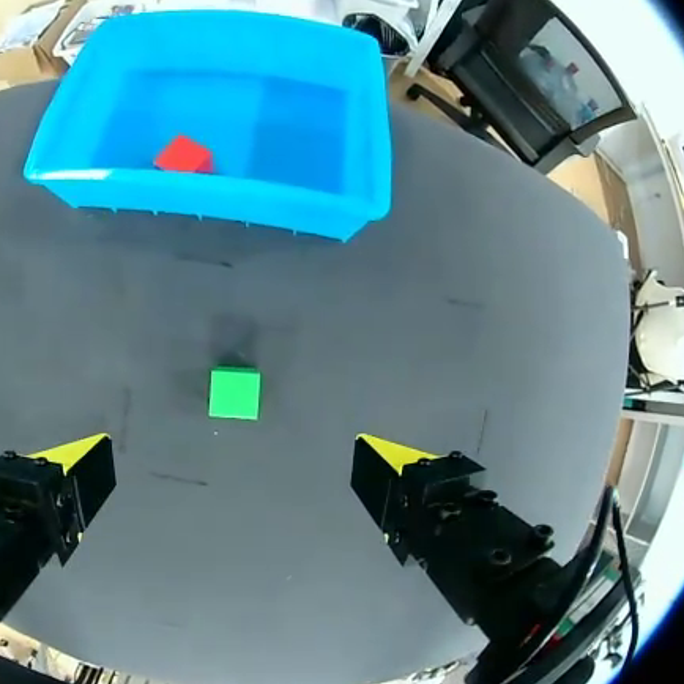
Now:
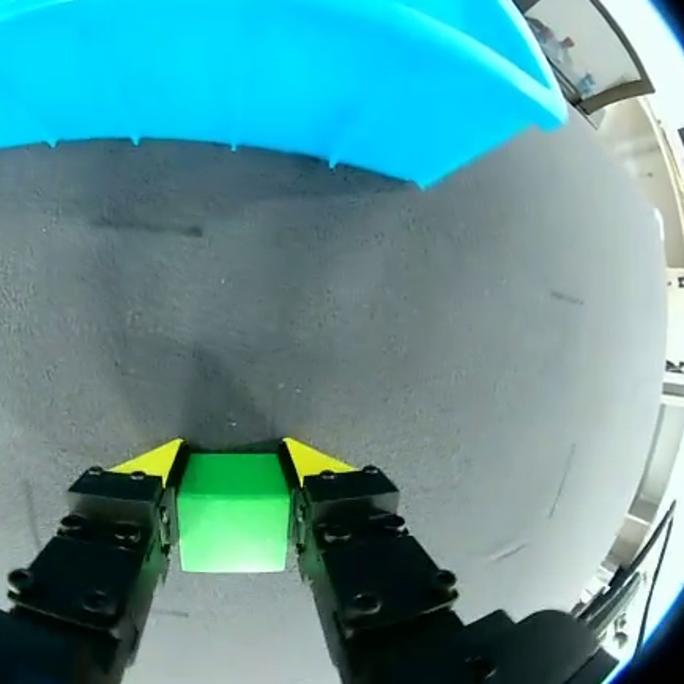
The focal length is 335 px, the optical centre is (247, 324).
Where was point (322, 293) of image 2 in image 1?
[288, 298]
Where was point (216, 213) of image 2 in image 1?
[238, 257]
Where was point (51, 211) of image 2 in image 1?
[152, 249]
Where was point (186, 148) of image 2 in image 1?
[224, 222]
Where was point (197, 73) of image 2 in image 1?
[231, 197]
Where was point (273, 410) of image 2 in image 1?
[261, 354]
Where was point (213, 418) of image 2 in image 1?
[232, 356]
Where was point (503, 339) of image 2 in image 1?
[405, 329]
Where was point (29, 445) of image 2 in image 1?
[127, 372]
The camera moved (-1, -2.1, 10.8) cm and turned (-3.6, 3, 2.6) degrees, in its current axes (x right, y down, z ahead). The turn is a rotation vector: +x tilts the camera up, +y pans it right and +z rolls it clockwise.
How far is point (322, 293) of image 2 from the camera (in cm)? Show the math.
Match in image 1: (288, 298)
Lens distortion: small
Without the rotation = (288, 298) rotated by (3.6, -3, -2.6) degrees = (269, 275)
Parallax in x = 269 - 322 = -53 px
Pixels from centre = 269 - 247 = 22 px
Depth = (focal length × move right - pixels from centre × move ahead) / parallax = (335 × (-1) - 22 × 10.8) / (-53) = (-335 - 237.6) / (-53) = -572.6 / (-53) = 10.8 cm
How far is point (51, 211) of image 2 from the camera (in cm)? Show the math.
Match in image 1: (152, 249)
Lens distortion: too large to triangulate
Depth by eye ≈ 9.4 cm
